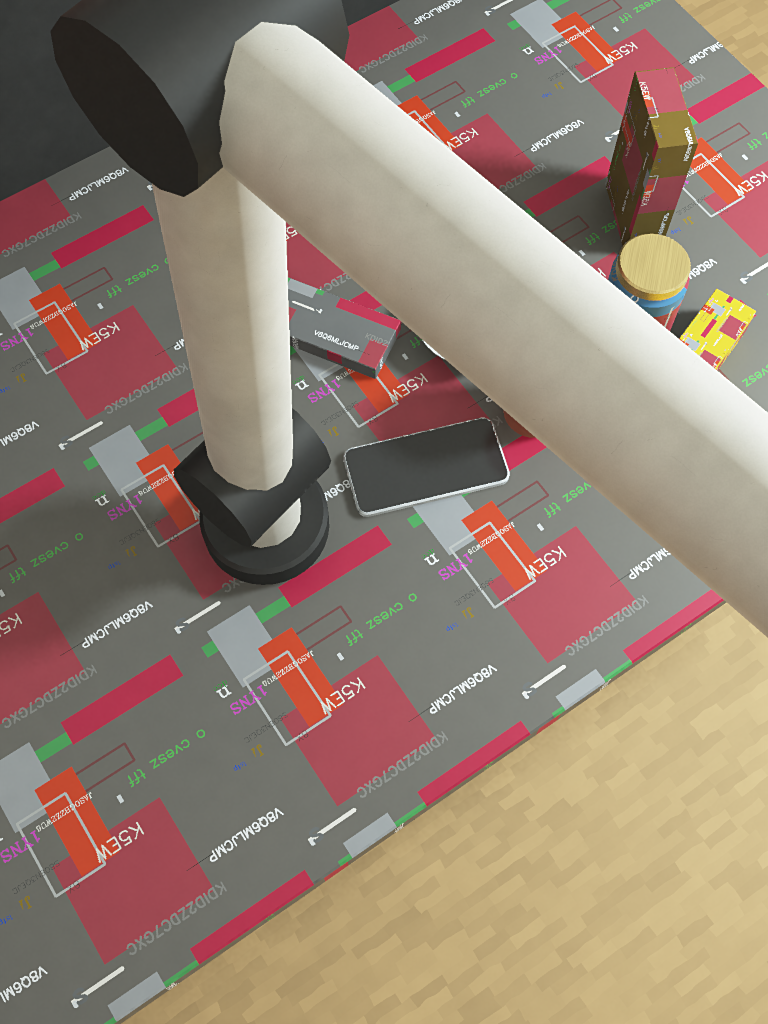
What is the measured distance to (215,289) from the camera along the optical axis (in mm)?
667

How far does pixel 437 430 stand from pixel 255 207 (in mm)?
564

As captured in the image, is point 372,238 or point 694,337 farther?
point 694,337

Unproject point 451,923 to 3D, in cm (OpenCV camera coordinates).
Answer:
(9.0, 54.6, 155.5)

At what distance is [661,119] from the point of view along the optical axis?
110.6 cm

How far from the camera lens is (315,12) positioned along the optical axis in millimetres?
517

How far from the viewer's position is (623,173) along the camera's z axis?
121.1 centimetres

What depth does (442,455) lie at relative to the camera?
44.91 inches

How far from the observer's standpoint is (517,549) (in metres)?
1.110

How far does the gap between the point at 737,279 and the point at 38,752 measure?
840 millimetres

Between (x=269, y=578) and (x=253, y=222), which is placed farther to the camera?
(x=269, y=578)

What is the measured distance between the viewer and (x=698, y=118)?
4.330ft

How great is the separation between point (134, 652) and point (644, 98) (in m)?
0.708

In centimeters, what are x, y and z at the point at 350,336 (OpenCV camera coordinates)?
(-3.4, -17.7, 118.2)

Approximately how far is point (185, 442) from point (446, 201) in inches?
27.98

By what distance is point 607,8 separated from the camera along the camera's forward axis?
4.550 ft

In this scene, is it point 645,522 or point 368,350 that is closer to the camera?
point 645,522
